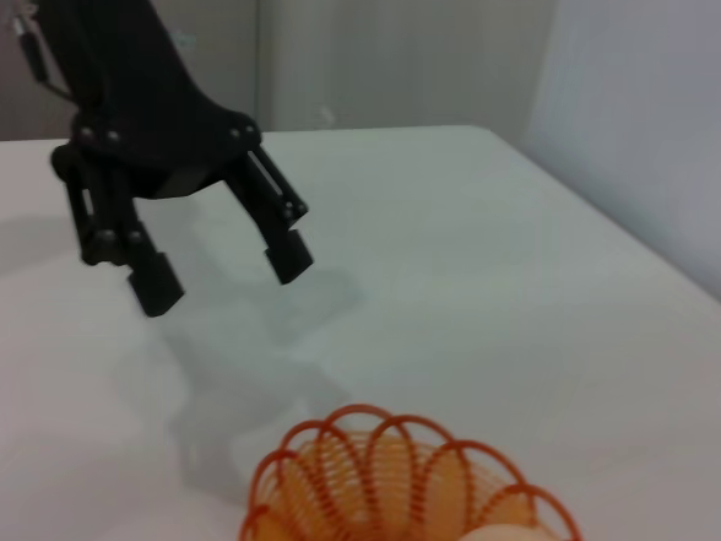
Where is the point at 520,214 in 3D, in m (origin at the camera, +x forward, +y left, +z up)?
(0.589, -0.127, 0.045)

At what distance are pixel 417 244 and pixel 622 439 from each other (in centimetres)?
19.7

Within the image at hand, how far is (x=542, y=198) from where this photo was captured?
622 millimetres

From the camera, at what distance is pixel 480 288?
490 millimetres

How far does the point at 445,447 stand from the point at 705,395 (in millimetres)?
198

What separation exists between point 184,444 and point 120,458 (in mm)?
28

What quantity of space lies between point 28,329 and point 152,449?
108 mm

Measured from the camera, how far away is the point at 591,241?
56.9 centimetres

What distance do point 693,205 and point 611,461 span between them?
282 millimetres

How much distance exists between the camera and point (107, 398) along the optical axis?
36.1 cm

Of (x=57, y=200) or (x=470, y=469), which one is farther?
(x=57, y=200)

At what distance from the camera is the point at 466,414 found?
1.273 ft

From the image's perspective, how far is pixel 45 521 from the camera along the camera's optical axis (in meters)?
0.30

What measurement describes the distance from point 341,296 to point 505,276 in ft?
0.40

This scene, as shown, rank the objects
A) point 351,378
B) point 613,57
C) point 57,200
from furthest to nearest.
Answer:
point 613,57 → point 57,200 → point 351,378

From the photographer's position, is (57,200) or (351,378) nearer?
(351,378)

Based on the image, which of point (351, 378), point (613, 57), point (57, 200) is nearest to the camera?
point (351, 378)

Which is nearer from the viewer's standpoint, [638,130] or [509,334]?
[509,334]

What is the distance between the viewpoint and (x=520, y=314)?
472 millimetres

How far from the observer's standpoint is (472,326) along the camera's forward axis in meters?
0.45

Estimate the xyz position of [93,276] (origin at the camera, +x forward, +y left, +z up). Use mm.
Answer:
(438, 156, -4)

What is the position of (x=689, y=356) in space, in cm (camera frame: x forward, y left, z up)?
(46.1, -20.3, -5.3)

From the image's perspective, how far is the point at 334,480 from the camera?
31.5 cm
